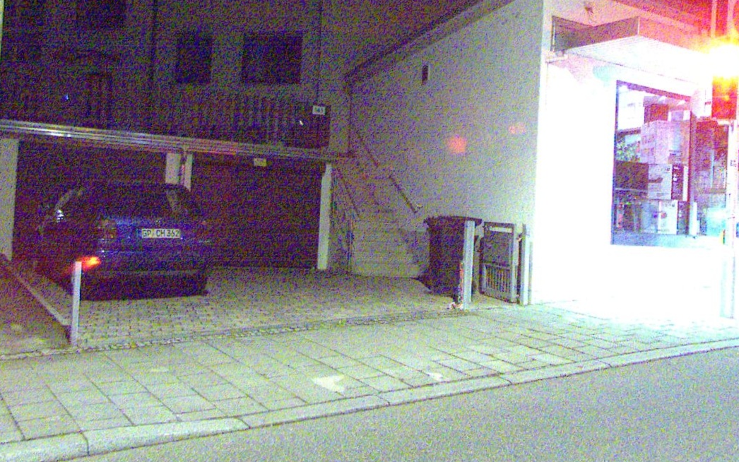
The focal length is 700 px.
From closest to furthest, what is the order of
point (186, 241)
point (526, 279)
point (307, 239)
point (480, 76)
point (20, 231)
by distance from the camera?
point (186, 241) → point (526, 279) → point (480, 76) → point (20, 231) → point (307, 239)

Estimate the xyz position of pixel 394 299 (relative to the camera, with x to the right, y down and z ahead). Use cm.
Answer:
(30, 81, 878)

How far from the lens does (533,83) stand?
29.9ft

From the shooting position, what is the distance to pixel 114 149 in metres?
12.1

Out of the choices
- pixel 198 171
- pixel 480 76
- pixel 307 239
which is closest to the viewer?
pixel 480 76

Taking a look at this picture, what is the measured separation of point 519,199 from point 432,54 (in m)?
3.87

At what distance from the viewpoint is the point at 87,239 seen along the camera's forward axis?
7.57 meters

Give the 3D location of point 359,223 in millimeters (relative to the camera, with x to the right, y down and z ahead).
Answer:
(-190, -137, 13323)

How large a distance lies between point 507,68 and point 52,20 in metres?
14.5

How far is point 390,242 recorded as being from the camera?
13001 mm

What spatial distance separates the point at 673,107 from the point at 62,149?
1014 centimetres

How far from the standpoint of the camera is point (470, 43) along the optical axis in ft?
35.4

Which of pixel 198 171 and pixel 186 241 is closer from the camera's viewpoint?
pixel 186 241

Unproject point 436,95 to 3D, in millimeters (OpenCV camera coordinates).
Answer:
(1127, -2218, 11910)

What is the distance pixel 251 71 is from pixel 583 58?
11872 mm

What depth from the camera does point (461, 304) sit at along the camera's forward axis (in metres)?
8.41

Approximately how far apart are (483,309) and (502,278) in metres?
1.41

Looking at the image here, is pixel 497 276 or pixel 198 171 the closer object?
pixel 497 276

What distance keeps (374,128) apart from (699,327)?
831cm

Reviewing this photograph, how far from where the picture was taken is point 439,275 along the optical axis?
10051 millimetres

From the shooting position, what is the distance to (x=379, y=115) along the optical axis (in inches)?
572

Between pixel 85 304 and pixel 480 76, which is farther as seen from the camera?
pixel 480 76

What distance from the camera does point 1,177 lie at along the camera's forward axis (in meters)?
11.2
